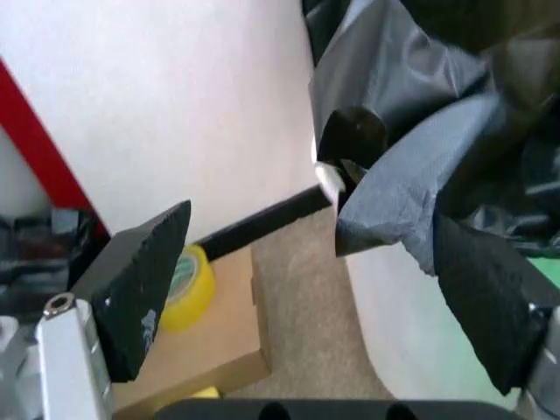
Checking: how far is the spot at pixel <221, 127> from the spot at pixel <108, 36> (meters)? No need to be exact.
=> approx. 0.21 m
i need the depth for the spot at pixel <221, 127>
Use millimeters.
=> approx. 546 mm
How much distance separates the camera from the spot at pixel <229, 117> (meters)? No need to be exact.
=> approx. 0.54 m
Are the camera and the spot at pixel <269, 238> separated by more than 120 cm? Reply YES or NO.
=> NO
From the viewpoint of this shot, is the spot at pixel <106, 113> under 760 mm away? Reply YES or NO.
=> YES
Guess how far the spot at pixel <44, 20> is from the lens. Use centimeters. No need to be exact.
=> approx. 43 cm
